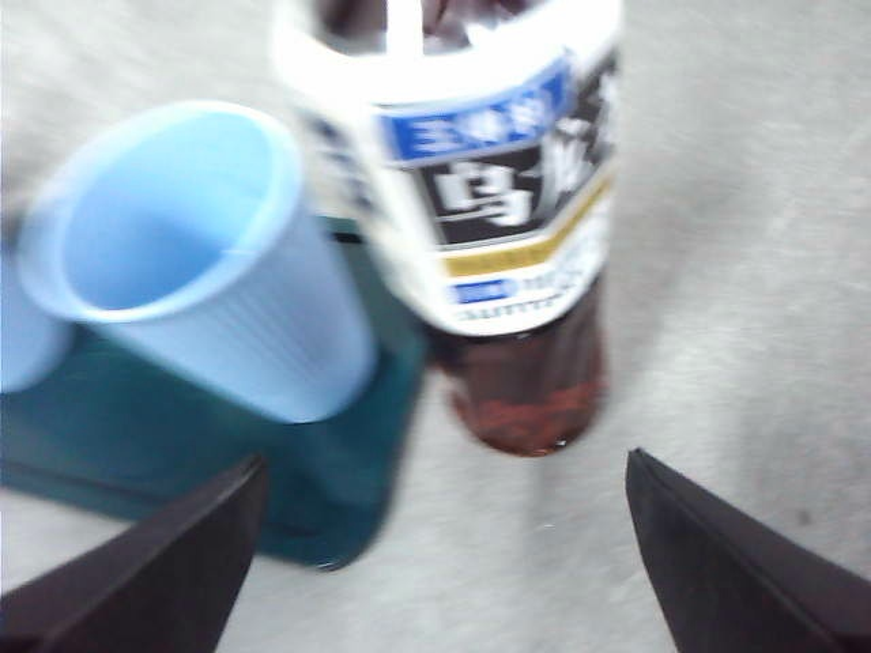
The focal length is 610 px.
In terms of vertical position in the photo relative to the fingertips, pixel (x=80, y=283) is further up.
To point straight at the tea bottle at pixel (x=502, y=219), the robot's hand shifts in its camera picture up.
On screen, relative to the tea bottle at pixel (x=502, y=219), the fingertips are lower.
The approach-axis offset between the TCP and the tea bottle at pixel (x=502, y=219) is 16 millimeters.
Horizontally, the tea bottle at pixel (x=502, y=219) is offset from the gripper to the right.
